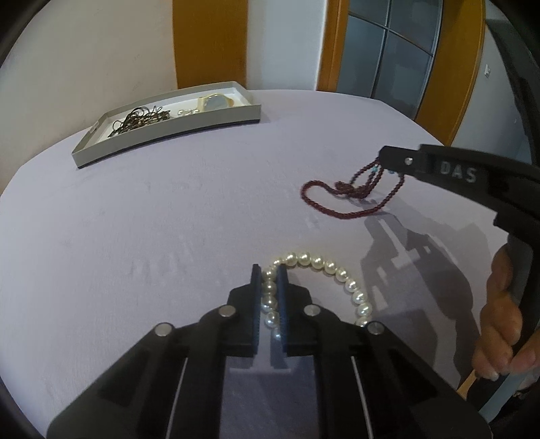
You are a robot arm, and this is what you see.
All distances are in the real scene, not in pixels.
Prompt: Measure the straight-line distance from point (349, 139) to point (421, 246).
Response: About 184 mm

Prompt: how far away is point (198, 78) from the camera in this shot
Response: About 376 mm

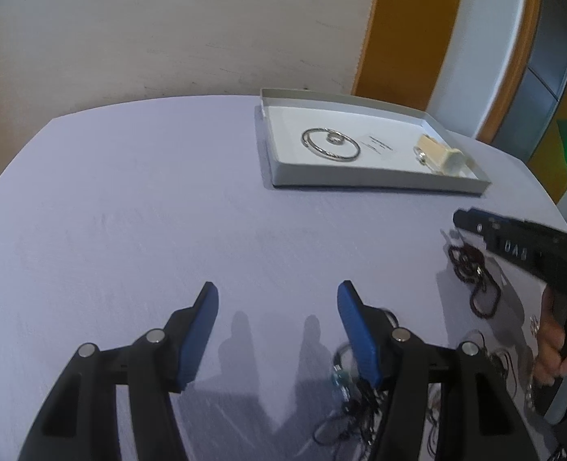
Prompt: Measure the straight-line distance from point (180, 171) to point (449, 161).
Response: About 313 mm

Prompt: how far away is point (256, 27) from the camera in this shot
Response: About 291 mm

